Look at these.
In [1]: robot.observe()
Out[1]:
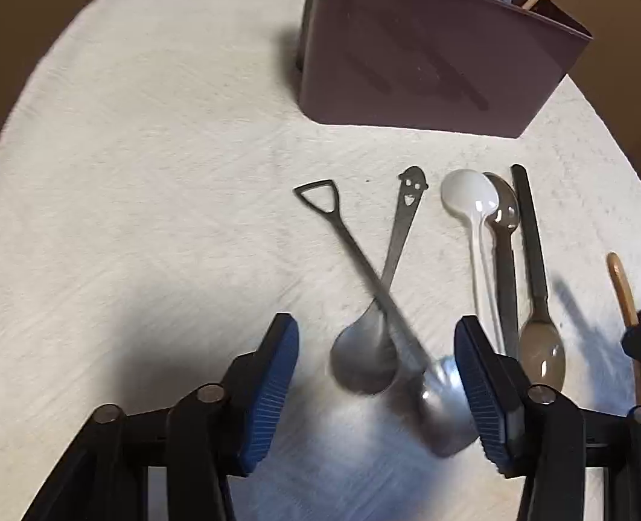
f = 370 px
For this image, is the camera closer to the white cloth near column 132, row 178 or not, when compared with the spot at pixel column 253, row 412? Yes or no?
No
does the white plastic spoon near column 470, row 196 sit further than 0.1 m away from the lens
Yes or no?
Yes
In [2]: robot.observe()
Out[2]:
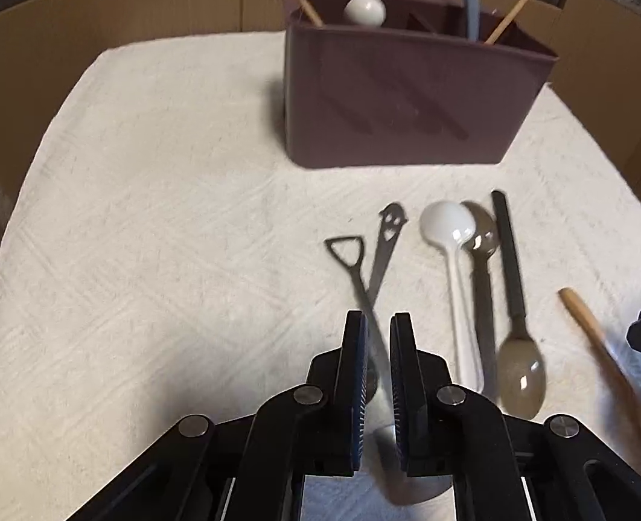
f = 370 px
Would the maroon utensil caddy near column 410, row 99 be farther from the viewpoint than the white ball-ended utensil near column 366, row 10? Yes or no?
Yes
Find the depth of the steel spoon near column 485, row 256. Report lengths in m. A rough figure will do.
0.22 m
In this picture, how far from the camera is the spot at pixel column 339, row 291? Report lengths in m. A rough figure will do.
0.20 m
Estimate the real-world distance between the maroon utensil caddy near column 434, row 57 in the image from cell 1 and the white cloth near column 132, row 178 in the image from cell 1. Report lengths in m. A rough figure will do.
0.18 m
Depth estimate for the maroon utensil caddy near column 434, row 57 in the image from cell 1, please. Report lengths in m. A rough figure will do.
0.18 m
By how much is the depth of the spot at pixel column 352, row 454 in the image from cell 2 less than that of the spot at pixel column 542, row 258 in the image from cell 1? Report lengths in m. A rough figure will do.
0.12 m
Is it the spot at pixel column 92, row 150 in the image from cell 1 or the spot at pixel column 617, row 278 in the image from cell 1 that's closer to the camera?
The spot at pixel column 617, row 278 in the image from cell 1
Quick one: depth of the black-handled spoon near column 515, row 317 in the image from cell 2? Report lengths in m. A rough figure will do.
0.19 m
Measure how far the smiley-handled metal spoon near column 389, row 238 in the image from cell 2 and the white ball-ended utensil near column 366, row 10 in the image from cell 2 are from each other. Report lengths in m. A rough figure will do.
0.13 m
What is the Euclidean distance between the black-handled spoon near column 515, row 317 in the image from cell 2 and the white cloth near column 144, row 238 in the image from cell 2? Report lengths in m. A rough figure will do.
0.23 m
